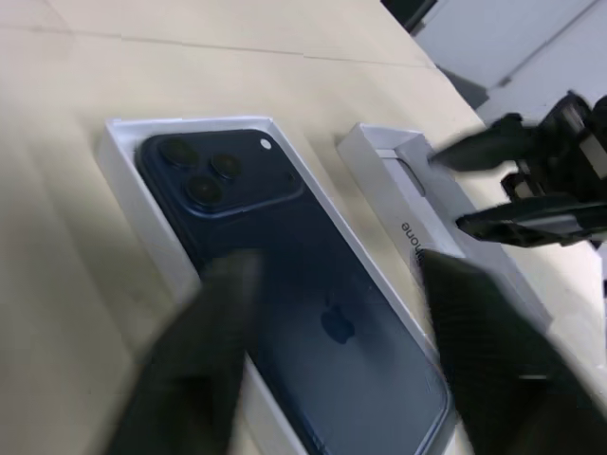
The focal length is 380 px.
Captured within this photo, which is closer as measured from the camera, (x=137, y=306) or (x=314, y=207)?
(x=137, y=306)

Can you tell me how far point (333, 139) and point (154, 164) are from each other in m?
0.160

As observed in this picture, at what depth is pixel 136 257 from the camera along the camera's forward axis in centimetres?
14.0

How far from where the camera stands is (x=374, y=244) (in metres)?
0.231

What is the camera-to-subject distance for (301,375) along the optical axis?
5.05 inches

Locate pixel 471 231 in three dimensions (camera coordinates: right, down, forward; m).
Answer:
(0.087, 0.001, 0.195)

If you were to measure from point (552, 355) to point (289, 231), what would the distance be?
0.380 feet

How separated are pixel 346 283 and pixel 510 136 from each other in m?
0.125

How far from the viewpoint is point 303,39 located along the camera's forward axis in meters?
0.349

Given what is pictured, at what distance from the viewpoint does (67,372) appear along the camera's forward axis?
0.108 m

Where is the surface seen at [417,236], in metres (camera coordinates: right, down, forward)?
(0.071, 0.004, 0.236)

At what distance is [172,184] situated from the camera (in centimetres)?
14.3

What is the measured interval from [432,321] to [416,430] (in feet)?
0.257

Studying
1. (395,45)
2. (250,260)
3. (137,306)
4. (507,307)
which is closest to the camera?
(507,307)

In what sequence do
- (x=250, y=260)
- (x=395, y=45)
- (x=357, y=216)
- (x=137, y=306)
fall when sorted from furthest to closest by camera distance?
1. (x=395, y=45)
2. (x=357, y=216)
3. (x=137, y=306)
4. (x=250, y=260)

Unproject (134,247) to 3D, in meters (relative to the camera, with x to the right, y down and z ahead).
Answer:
(-0.066, 0.007, 0.142)

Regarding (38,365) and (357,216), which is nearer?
(38,365)

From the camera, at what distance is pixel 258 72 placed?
0.875ft

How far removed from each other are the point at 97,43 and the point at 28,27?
2.9 cm

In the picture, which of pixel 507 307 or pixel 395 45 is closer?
pixel 507 307

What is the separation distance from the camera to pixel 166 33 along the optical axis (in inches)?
8.91

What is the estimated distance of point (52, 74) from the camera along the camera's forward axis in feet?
0.531

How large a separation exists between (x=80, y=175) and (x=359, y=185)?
17.1cm
